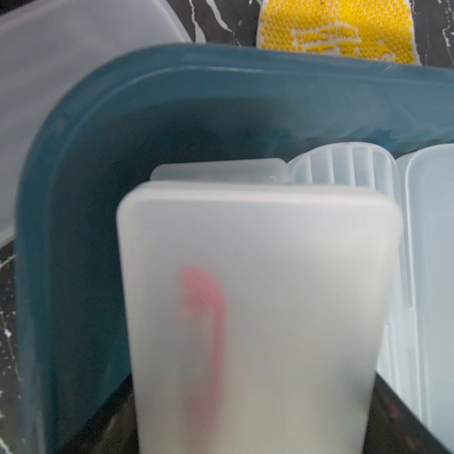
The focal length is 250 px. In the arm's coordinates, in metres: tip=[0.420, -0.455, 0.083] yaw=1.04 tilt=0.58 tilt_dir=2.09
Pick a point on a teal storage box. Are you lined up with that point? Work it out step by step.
Teal storage box: at (287, 89)
Where the gripper would land: (220, 310)
Gap right in the image ~ 0.012 m
Gap up in the image ~ 0.096 m
Image right, in the arm's axes = (cos(yaw), sin(yaw)) = (cos(1.04), sin(1.04)) = (0.506, 0.862)
Image up, in the arm's axes = (-sin(yaw), cos(yaw)) = (-0.862, 0.506)
Move = gap right * image right + gap up * image up = 0.012 * (0.506, 0.862) + 0.096 * (-0.862, 0.506) = (-0.077, 0.059) m
Target = tip + move = (0.420, -0.455) + (-0.077, 0.059) = (0.343, -0.396) m
Length of the move = sqrt((-0.077)**2 + 0.059**2) = 0.097 m
Lined up (within 0.02 m)? 0.097 >= 0.02, so no
